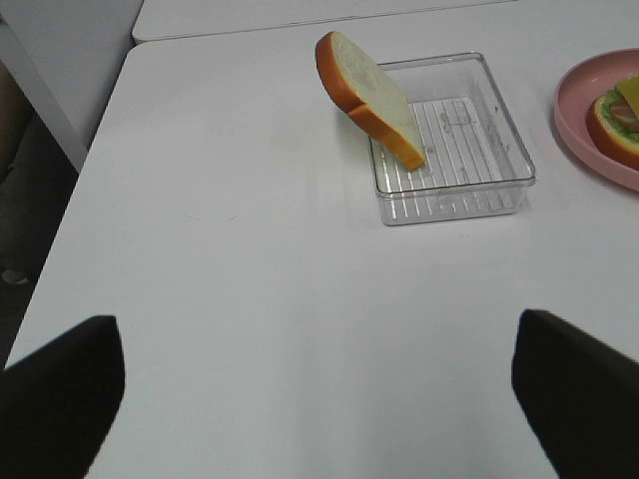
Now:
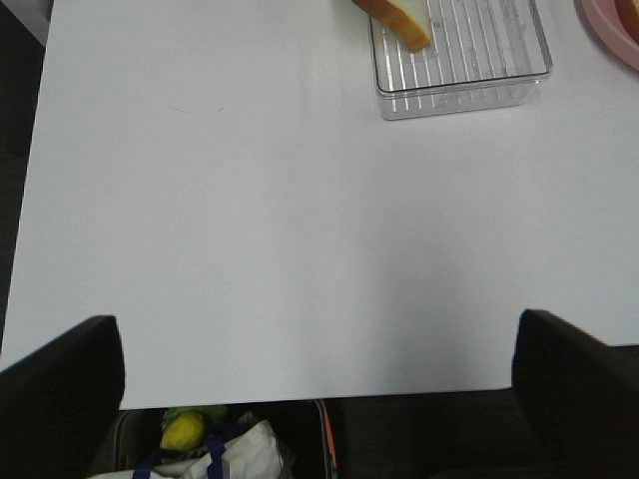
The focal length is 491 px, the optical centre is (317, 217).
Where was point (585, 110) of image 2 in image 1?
[576, 218]
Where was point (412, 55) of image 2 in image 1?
[409, 174]
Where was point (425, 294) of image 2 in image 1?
[432, 392]
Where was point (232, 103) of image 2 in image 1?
[243, 212]
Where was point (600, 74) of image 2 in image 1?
[585, 189]
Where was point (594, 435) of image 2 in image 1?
on the gripper
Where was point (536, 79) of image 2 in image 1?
[523, 185]
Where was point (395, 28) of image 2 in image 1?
[393, 148]
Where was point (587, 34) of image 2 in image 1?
[568, 157]
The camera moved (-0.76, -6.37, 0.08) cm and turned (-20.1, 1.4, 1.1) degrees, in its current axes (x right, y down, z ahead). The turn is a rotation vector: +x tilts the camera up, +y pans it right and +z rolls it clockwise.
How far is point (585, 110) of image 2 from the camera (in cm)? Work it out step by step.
In image 1: (576, 218)
Lens distortion: small
With the camera's turn undone = (576, 218) rotated by (20.1, -1.4, -1.1) degrees = (575, 34)
Parallax in y = 34 − 110 = -76 px
Pixels from centre = 34 − 217 = -183 px
Depth = (focal length × move down − pixels from centre × move ahead) ÷ parallax = (491 × (-6.37) − (-183) × 0.08) ÷ (-76) = (-3127.67 − (-14.64)) ÷ (-76) = -3113.03 ÷ (-76) = 41.0 cm
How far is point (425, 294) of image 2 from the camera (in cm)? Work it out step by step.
In image 1: (432, 392)
Lens distortion: small
With the camera's turn undone = (432, 392) rotated by (20.1, -1.4, -1.1) degrees = (415, 210)
Parallax in y = 210 − 294 = -84 px
Pixels from centre = 210 − 217 = -7 px
Depth = (focal length × move down − pixels from centre × move ahead) ÷ parallax = (491 × (-6.37) − (-7) × 0.08) ÷ (-84) = (-3127.67 − (-0.56)) ÷ (-84) = -3127.11 ÷ (-84) = 37.2 cm
